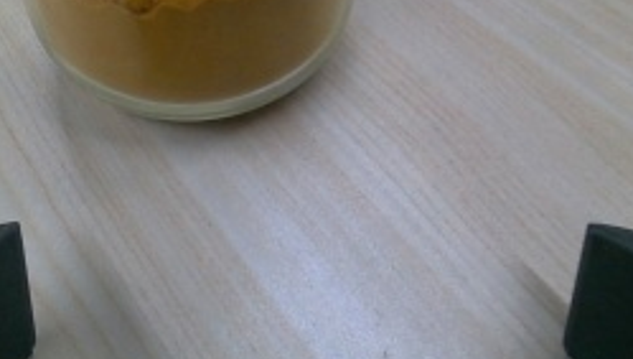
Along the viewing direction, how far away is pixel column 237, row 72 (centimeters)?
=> 14.0 centimeters
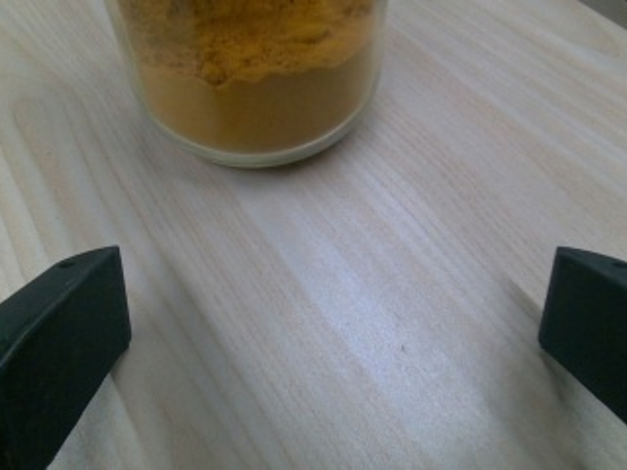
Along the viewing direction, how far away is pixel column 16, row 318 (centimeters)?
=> 6.2 centimeters
